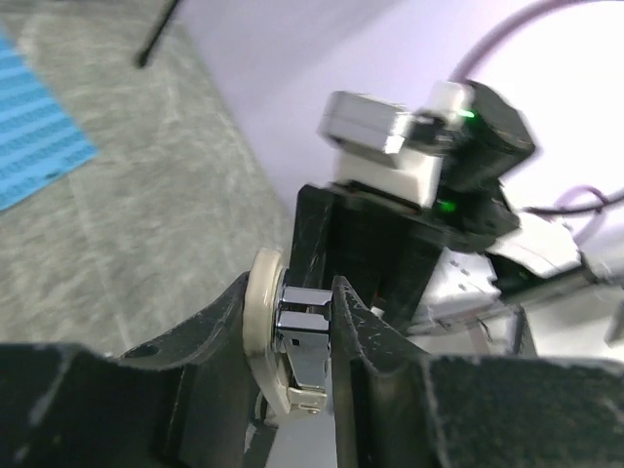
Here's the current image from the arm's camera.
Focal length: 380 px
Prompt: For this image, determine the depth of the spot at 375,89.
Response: Roughly 28.4 inches from the viewpoint.

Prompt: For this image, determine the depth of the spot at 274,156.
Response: Roughly 32.1 inches from the viewpoint.

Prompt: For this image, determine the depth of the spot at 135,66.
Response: Roughly 21.3 inches from the viewpoint.

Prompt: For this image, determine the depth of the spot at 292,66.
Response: Roughly 28.9 inches from the viewpoint.

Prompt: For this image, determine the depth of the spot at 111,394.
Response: Roughly 1.6 inches from the viewpoint.

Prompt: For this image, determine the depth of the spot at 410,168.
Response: Roughly 8.2 inches from the viewpoint.

